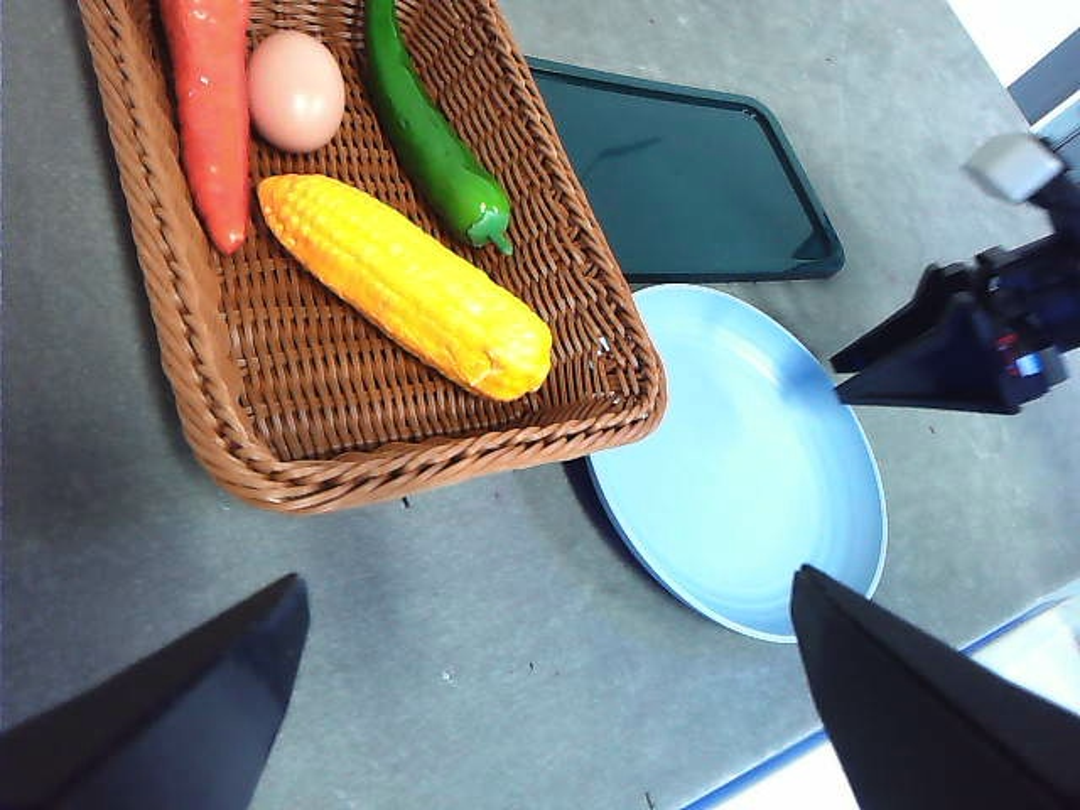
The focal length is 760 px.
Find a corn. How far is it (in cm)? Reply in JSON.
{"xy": [407, 286], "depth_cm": 30.7}
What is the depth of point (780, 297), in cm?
53.5
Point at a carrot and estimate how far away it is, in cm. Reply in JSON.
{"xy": [213, 102], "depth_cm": 31.5}
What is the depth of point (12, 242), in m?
0.294
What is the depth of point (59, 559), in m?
0.257
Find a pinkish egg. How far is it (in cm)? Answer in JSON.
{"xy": [296, 91], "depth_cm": 33.4}
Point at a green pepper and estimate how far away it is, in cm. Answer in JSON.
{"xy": [431, 144], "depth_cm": 37.5}
